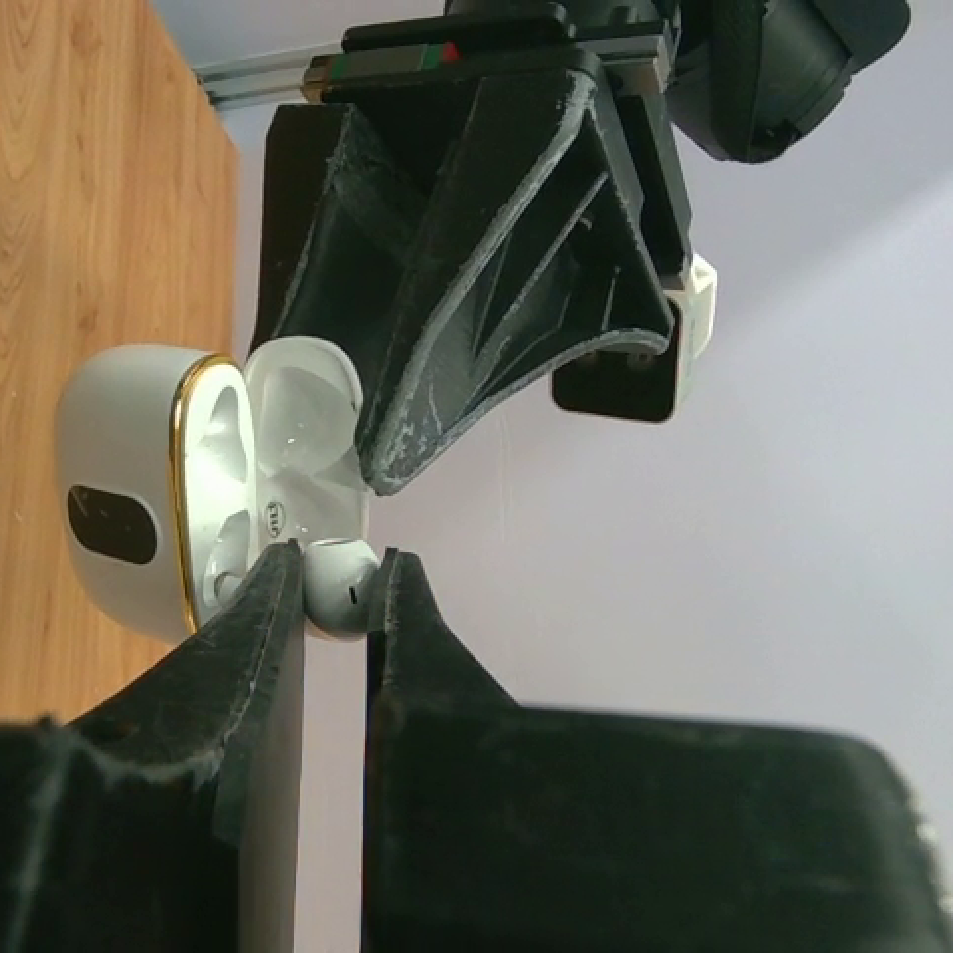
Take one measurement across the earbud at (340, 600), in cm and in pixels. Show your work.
Actual span: about 1.6 cm
Edge pixels: (340, 539), (340, 638)
Span in pixels = 638 - 539 = 99 px
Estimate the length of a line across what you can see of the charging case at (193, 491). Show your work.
Actual span: about 5.2 cm
Edge pixels: (58, 500), (361, 481)
Span in pixels = sqrt((361 - 58)^2 + (500 - 481)^2) = 304 px
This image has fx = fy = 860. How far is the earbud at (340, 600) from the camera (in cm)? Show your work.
Distance = focal length * actual span / span in pixels = 860 * 1.6 / 99 = 13.9 cm
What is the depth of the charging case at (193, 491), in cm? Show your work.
Distance = focal length * actual span / span in pixels = 860 * 5.2 / 304 = 14.7 cm
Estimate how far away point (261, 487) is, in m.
0.152
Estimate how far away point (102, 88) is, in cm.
56.8
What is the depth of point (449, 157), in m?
0.158
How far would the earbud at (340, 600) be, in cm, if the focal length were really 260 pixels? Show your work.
Distance = focal length * actual span / span in pixels = 260 * 1.6 / 99 = 4.2 cm
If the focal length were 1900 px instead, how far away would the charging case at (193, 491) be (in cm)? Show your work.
Distance = focal length * actual span / span in pixels = 1900 * 5.2 / 304 = 32.5 cm
